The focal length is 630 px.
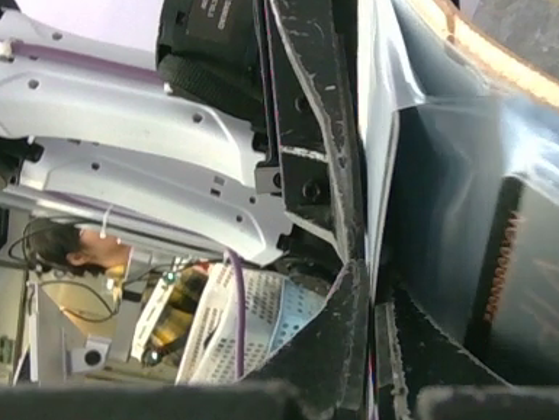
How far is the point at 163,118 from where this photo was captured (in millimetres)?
366

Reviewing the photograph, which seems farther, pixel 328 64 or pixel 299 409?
pixel 328 64

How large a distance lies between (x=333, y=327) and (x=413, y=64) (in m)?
0.05

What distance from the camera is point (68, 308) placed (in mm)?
983

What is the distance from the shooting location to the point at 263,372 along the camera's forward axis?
8.4 centimetres

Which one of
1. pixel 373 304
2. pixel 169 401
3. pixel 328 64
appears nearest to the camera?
pixel 169 401

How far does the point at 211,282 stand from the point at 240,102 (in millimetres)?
927

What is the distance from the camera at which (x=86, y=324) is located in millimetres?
993

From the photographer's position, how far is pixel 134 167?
1.544 ft

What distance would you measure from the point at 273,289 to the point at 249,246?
0.43 metres

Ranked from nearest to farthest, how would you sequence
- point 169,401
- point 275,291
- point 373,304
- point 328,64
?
point 169,401 → point 373,304 → point 328,64 → point 275,291

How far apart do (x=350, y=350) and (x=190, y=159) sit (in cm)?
30.9

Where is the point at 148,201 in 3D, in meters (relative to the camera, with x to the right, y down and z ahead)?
(-0.094, -0.007, 0.486)

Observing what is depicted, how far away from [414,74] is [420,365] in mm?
58

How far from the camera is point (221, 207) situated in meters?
0.49

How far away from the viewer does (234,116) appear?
346 mm

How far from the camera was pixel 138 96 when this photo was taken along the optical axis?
368mm

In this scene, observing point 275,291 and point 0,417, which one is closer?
point 0,417

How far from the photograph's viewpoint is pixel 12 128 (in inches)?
15.78

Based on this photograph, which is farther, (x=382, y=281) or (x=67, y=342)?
(x=67, y=342)

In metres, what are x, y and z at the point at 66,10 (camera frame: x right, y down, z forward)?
(-0.245, -0.234, 0.778)

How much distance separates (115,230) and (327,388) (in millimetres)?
846

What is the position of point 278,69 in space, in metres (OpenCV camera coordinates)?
(0.000, -0.047, 0.213)
